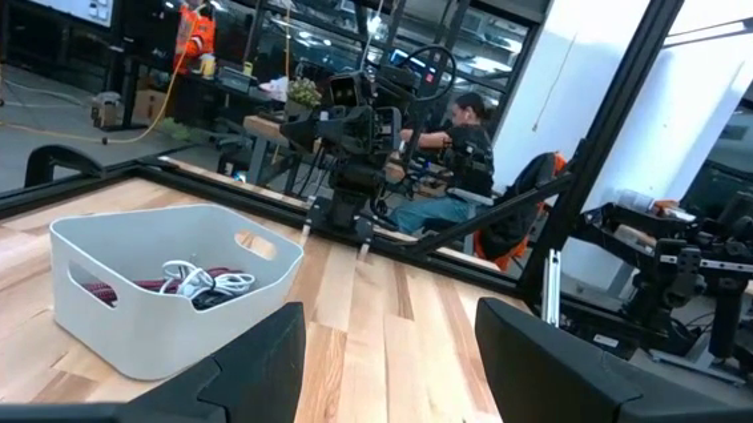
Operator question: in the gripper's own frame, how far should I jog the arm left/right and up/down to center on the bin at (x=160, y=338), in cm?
14.6 cm to the left and 11.3 cm down.
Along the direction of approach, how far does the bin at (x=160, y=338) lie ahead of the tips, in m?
Roughly 0.167 m.
